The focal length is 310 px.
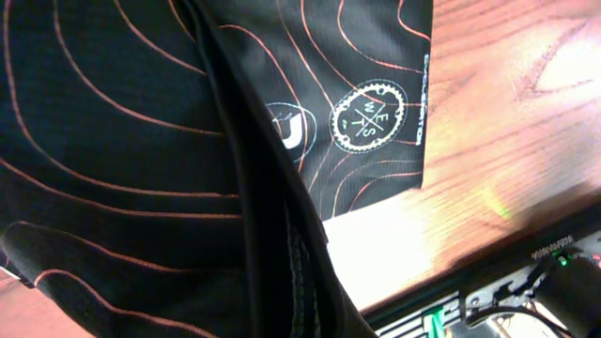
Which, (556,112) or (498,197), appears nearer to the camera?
(556,112)

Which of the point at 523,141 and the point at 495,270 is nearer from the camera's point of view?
the point at 523,141

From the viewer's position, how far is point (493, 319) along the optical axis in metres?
0.321

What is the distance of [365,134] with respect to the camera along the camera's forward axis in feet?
0.578

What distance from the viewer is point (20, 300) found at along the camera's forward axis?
195 millimetres

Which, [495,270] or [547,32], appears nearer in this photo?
[547,32]

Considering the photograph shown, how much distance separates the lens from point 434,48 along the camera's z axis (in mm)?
184

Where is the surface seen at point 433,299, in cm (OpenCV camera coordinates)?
(13.0, 12.9, 30.2)

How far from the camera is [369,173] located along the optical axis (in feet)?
0.655

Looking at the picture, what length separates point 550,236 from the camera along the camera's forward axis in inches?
12.05

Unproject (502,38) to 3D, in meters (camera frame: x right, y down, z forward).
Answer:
(0.128, -0.084, 0.193)

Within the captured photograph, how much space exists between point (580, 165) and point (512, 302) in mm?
153

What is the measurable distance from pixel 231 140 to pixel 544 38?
21.5 cm

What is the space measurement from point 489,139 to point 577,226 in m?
0.171

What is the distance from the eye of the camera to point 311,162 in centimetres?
17.5

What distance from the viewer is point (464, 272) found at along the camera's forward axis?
31.0cm

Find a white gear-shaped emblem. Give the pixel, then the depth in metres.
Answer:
[367, 117], 0.170 metres

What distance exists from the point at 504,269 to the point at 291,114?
0.276 metres
